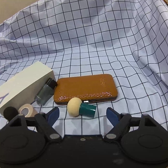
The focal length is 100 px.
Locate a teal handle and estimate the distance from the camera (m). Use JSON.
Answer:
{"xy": [87, 110], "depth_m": 0.179}

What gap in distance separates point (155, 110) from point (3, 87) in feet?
1.33

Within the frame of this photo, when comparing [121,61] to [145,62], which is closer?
[145,62]

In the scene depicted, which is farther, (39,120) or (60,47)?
(60,47)

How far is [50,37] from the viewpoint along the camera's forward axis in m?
0.36

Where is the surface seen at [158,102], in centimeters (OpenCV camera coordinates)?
(18.5, 4.6, 18.3)

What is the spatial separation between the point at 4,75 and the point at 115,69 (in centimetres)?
44.5

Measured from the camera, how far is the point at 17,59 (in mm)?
382

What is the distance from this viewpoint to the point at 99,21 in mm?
327

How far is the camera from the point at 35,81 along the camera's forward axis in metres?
0.21

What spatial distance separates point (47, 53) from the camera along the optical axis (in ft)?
1.30

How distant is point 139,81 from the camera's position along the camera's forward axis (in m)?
0.24

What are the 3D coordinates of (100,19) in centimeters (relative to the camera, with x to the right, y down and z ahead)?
(6.5, -26.0, 32.3)

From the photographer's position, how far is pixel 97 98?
0.686 feet

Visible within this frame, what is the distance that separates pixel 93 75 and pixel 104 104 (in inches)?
3.36

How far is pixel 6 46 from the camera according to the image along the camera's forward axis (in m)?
0.32

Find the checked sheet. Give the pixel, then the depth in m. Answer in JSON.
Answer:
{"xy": [93, 45], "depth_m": 0.382}

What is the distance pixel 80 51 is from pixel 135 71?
235mm

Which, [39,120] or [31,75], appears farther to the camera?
[31,75]

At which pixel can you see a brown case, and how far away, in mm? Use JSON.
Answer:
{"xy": [86, 89], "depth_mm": 226}
